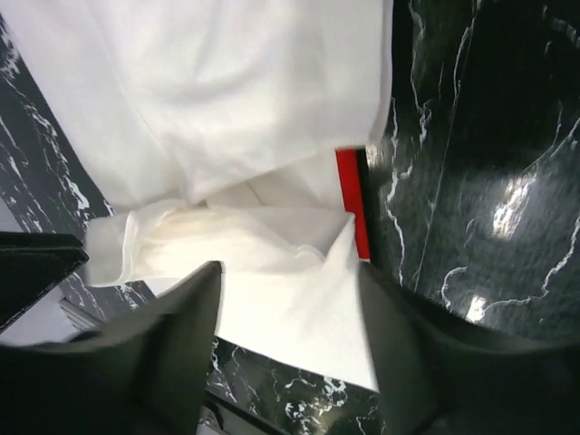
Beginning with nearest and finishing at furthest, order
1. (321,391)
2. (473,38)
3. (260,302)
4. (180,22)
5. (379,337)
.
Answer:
(379,337) < (473,38) < (180,22) < (260,302) < (321,391)

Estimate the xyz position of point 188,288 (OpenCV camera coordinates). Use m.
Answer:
(-0.032, 0.021, 0.109)

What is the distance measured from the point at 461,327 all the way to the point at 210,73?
167 millimetres

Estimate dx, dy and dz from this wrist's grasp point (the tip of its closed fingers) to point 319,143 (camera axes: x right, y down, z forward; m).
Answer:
(0.014, -0.057, 0.024)

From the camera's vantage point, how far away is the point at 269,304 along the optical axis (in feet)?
0.843

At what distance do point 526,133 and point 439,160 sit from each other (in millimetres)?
35

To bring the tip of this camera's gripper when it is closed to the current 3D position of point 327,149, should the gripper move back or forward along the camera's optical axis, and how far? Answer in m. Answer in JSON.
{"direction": "forward", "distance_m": 0.023}

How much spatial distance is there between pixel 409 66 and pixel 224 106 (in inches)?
3.74

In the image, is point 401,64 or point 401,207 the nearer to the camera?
point 401,64

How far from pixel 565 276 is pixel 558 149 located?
62 millimetres

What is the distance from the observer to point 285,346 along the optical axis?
0.279 metres

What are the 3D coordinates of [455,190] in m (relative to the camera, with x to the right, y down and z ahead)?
(0.075, -0.014, 0.164)

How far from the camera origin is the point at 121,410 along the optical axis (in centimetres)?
6.3

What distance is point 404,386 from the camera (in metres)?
0.084

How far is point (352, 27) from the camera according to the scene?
14.0 cm

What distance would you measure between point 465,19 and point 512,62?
0.92 inches

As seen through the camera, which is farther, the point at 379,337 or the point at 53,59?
the point at 53,59

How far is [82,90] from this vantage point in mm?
232

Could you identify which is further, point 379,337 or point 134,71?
point 134,71

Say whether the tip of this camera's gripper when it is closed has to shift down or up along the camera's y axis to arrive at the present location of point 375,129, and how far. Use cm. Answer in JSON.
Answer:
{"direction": "up", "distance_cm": 5.9}

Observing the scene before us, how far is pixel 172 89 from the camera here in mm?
200

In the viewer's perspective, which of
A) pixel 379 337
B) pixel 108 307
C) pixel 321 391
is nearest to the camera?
pixel 379 337

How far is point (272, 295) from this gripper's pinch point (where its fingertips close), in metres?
0.107

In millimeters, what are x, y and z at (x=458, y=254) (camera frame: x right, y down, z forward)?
(85, 17, 182)

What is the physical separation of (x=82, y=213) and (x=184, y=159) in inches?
9.77

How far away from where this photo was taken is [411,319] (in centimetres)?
8.4

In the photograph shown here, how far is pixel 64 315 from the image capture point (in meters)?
0.734
